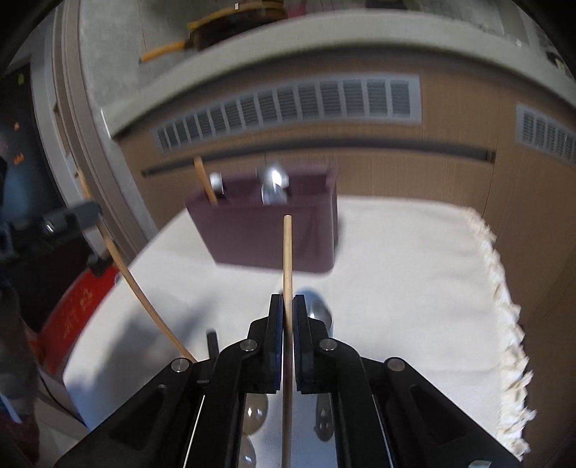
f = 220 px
Looking at this photo, what's the depth of the utensil box located at (x=266, y=230)? 24.6 cm.
Estimate the real-world distance between the spot at (x=472, y=243) and the utensil box located at (x=266, y=230). 29.2 cm.
From the camera, how far is the spot at (x=302, y=104)? 31.5 cm.
